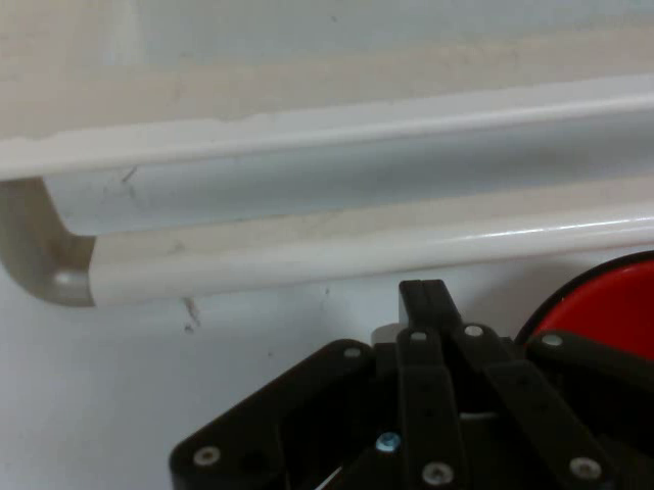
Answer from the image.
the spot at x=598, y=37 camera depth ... 16 cm
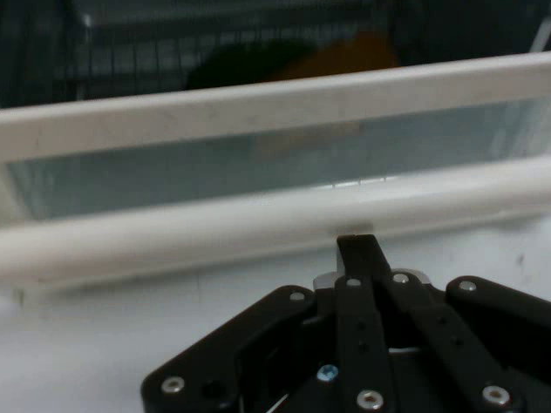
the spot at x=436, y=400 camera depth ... 10 cm
